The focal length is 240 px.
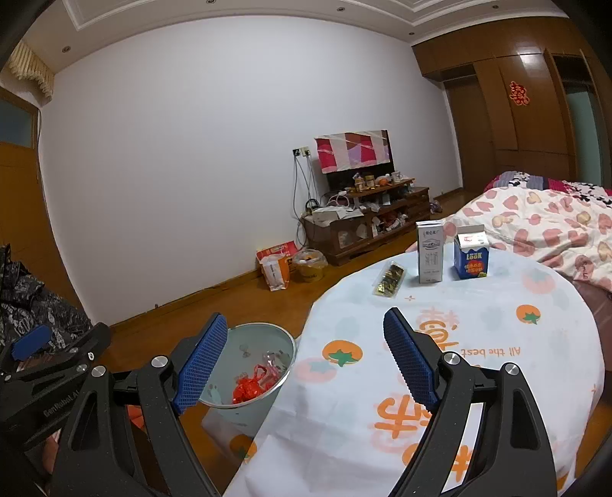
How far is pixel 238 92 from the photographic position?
1768 mm

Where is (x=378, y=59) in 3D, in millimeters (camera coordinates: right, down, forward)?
(1035, -2597, 2296)

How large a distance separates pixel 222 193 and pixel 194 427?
177.1 cm

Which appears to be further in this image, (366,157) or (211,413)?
(366,157)

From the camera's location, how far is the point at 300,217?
7.589 ft

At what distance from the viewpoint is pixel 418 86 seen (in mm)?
2681

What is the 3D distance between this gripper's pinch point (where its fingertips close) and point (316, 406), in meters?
0.211

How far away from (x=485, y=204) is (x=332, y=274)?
130.5cm

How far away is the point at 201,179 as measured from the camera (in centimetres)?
183.2

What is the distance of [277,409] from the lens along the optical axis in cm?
28.4

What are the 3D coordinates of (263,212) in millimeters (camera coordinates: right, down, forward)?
(-363, -355, 2144)

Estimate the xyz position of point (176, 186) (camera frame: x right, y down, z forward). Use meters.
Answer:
(-1.068, -0.548, 1.751)

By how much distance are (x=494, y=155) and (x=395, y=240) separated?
2.495 m

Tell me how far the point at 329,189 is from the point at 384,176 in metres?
0.584

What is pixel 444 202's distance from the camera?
3.193 m

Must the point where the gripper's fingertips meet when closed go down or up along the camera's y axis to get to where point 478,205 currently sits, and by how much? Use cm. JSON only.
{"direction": "up", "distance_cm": 27.4}

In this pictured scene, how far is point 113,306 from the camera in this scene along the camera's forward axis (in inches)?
65.32

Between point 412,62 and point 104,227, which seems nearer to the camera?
point 104,227

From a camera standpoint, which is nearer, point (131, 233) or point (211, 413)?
point (211, 413)

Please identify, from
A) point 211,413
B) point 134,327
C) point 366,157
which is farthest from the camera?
point 366,157

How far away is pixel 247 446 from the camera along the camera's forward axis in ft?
1.269

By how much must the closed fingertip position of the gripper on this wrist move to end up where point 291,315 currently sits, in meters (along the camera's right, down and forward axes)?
(-0.078, 0.397, 1.423)

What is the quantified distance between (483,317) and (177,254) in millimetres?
2117

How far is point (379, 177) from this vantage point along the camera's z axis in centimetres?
219.8

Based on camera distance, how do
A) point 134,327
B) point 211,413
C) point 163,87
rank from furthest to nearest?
point 134,327 > point 163,87 > point 211,413

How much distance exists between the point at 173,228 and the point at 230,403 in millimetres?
1751

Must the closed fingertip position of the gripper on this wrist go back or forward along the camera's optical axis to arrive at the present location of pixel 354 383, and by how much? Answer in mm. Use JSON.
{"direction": "forward", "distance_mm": 154}
